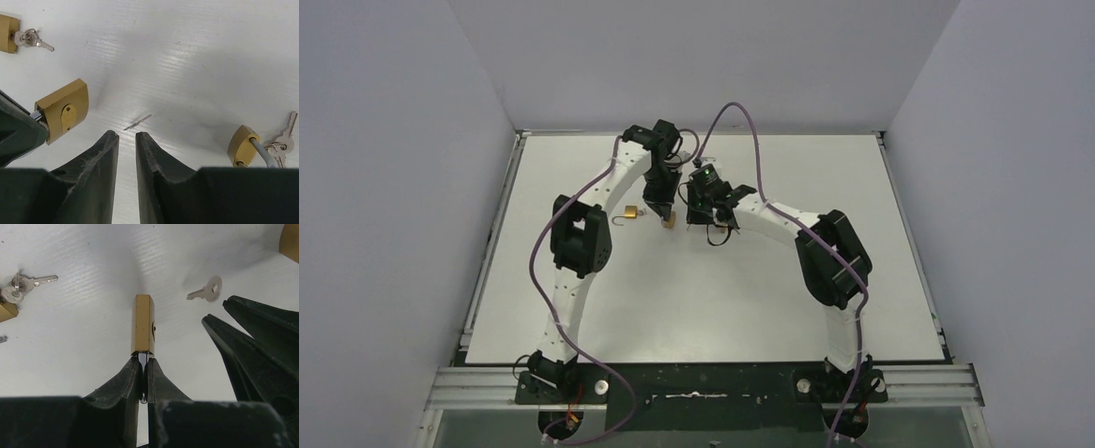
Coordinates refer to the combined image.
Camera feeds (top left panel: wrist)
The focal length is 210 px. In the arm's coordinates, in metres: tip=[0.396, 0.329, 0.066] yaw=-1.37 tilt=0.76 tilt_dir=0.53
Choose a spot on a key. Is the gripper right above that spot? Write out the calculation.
Key: pixel (137, 121)
Going straight down, the gripper lands at: (142, 121)
Offset right in the image ~ -0.004 m
Offset up in the image ~ -0.001 m
Image right, in the arm's axes = (cos(yaw), sin(yaw)) = (cos(-1.37), sin(-1.37)) = (0.199, -0.980)
Image up, in the arm's axes = (-sin(yaw), cos(yaw)) = (0.980, 0.199)
Move = offset right * image right + offset up * image up = -0.004 * (0.199, -0.980) + (-0.001) * (0.980, 0.199) = (-0.002, 0.004) m
New position = tip + move = (0.396, 0.329) + (-0.002, 0.004) = (0.394, 0.333) m
Distance to move = sqrt((-0.002)**2 + 0.004**2) = 0.004 m
Lined up (within 0.02 m)? 0.004 < 0.02, so yes
